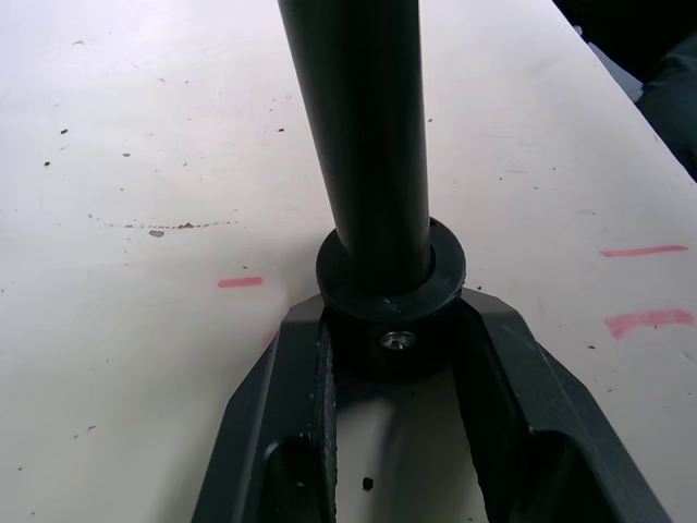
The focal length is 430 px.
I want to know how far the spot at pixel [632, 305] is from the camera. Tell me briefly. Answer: It's roughly 104 millimeters from the lens.
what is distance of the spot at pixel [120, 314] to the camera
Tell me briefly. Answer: The depth is 105 millimeters.
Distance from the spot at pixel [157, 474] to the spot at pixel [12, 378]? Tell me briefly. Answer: Straight line: 44 millimeters.
